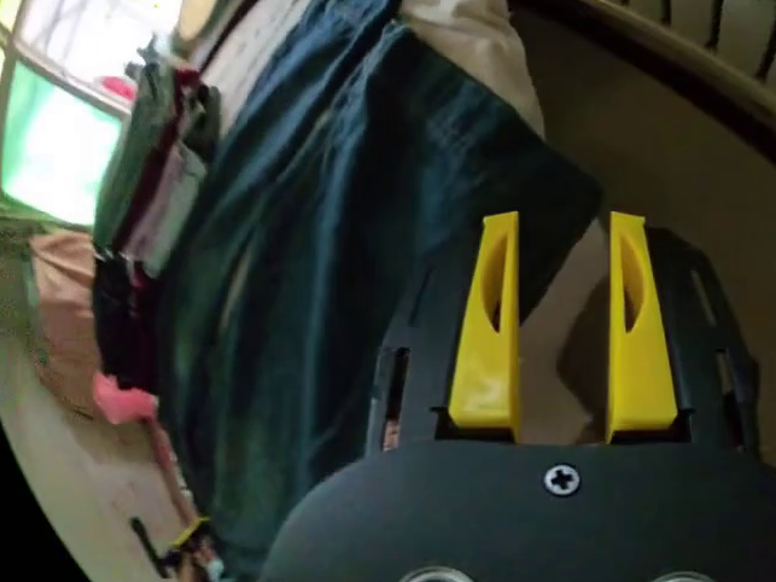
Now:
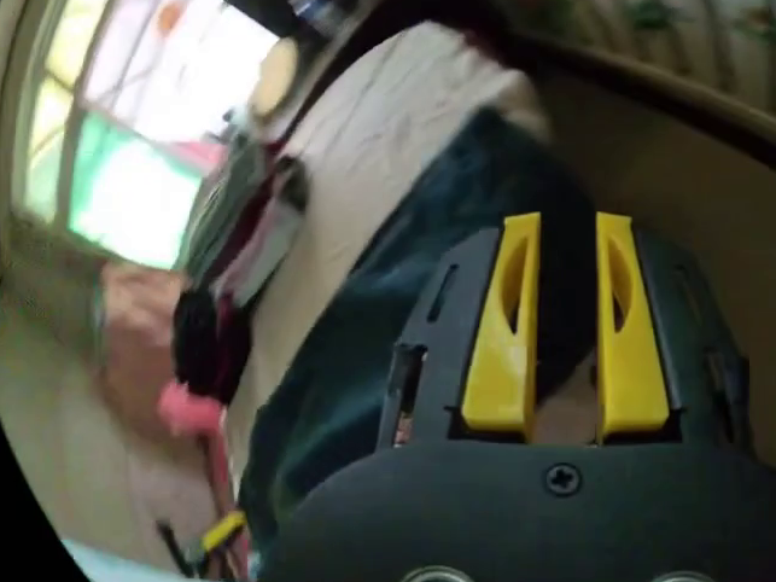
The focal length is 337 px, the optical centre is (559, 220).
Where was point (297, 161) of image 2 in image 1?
[210, 95]
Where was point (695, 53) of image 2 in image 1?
[684, 2]
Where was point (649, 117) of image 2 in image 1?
[613, 64]
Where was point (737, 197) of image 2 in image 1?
[699, 159]
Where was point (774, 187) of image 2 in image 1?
[738, 154]
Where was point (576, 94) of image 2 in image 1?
[534, 30]
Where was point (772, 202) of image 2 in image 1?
[735, 169]
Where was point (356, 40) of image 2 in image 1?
out of view
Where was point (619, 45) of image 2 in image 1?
out of view
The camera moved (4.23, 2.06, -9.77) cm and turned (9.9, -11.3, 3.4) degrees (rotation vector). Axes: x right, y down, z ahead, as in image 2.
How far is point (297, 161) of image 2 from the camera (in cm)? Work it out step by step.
Match in image 1: (210, 95)
Lens distortion: too large to triangulate
Depth by eye ~ 69.9 cm
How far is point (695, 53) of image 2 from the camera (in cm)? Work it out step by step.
Match in image 1: (684, 2)
Lens distortion: too large to triangulate
Depth by eye ~ 71.9 cm
